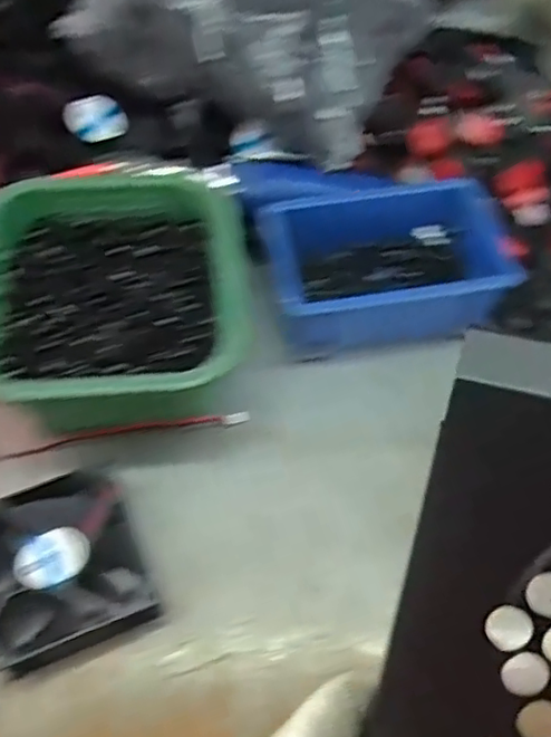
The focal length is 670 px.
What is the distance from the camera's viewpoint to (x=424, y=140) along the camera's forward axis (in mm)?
531

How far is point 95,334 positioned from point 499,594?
0.994ft

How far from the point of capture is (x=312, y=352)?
0.45m

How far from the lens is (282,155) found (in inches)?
20.14

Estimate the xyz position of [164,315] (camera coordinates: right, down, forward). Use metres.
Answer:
(-0.070, -0.032, 0.427)

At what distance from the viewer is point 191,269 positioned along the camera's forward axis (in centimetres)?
44.5

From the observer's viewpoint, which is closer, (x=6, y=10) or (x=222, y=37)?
(x=222, y=37)

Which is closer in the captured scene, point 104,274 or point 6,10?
point 104,274

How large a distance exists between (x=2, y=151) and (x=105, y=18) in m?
0.11

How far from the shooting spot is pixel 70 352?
1.320ft

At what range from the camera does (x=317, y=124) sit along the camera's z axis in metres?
0.46

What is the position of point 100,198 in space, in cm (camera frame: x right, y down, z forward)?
(-11.4, -11.0, 45.3)

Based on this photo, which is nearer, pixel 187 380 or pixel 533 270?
pixel 187 380

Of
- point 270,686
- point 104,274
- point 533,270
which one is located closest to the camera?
point 270,686

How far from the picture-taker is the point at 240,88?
0.47 metres

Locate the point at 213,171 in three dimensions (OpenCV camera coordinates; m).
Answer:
(-0.042, -0.132, 0.472)

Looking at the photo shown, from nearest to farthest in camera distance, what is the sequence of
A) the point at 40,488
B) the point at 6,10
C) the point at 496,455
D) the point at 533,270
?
1. the point at 496,455
2. the point at 40,488
3. the point at 533,270
4. the point at 6,10

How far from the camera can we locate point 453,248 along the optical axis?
0.49 metres

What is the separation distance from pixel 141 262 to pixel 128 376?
10.5 centimetres

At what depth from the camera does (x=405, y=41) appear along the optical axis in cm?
54.8

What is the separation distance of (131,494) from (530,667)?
0.874 feet

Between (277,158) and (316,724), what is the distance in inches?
16.02

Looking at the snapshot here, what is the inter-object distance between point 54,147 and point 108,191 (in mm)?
66
